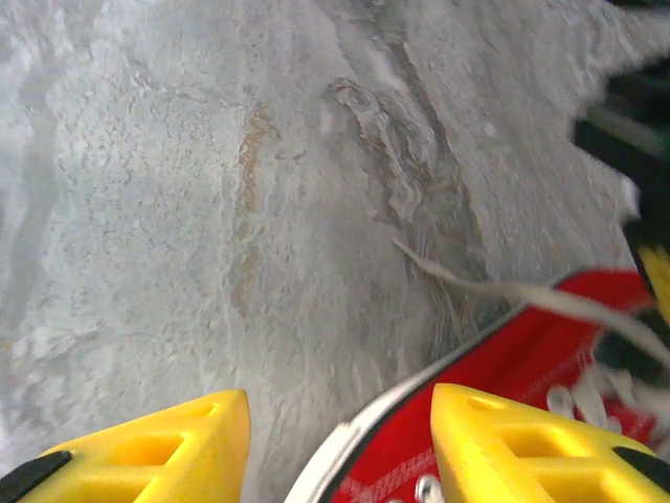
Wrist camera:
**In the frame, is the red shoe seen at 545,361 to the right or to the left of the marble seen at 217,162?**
Right.

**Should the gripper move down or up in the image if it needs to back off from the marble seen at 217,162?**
Down.

